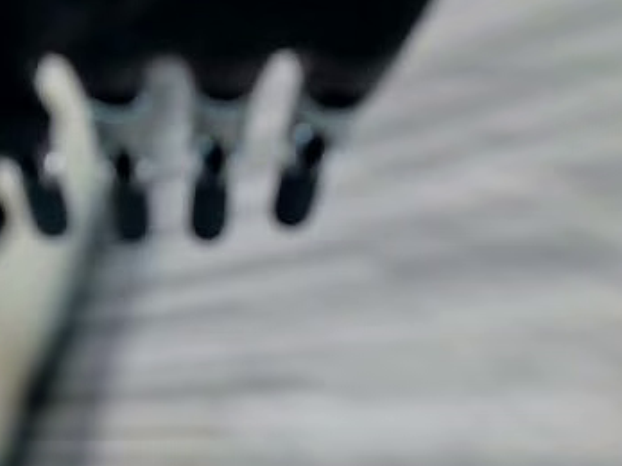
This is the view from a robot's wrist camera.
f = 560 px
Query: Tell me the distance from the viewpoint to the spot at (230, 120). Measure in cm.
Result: 12.0
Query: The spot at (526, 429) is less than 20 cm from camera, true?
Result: nope
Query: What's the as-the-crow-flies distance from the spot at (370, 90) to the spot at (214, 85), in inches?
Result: 1.1
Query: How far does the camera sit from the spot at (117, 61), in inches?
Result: 3.7
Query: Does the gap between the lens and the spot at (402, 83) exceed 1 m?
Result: nope
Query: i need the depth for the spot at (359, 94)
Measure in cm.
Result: 10.6
